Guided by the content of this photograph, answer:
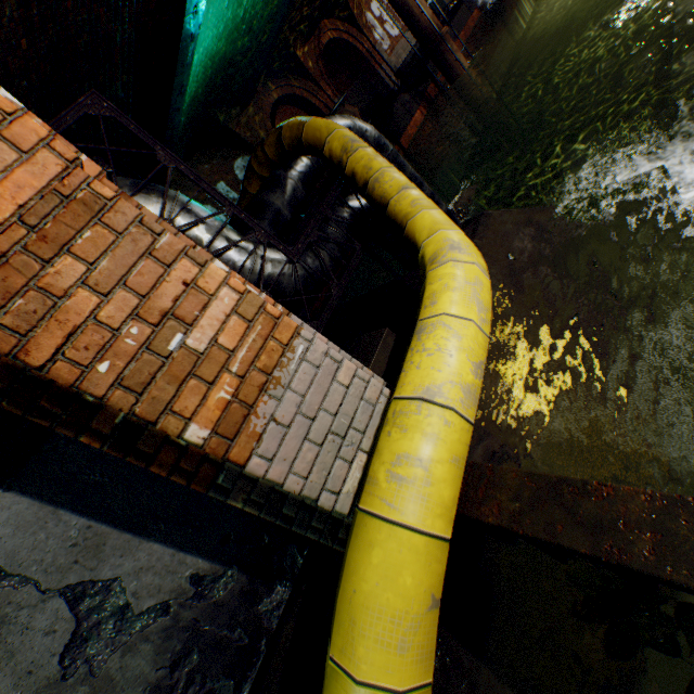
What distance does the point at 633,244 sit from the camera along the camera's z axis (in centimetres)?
234

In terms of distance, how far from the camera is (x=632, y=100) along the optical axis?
11539 millimetres

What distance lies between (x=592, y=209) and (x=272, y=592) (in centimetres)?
358

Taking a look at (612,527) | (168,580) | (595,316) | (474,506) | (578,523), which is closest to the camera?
(612,527)

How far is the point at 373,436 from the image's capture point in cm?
175

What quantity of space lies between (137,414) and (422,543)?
1137mm

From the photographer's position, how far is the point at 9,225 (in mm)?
1087

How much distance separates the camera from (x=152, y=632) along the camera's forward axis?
5.64 feet

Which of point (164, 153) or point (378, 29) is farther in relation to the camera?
point (378, 29)

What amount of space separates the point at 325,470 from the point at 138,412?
81 cm

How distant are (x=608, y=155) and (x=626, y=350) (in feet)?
42.7

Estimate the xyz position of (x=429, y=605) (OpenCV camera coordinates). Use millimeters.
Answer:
(306, 953, 1278)

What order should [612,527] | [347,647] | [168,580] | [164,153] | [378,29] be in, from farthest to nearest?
[378,29]
[164,153]
[168,580]
[347,647]
[612,527]

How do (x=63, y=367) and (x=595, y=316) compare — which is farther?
(x=595, y=316)

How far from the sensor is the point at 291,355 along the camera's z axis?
157 cm

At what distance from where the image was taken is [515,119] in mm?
16031

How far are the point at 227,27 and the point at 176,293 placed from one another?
32.1 feet

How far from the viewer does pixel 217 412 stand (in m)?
1.37

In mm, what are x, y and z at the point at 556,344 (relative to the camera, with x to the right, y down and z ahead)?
(1401, -18, 2316)

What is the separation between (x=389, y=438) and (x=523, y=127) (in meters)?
20.2

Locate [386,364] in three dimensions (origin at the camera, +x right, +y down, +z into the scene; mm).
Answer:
(294, 133, 2580)

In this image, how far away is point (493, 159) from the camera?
53.4 feet

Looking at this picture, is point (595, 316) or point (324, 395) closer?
point (324, 395)
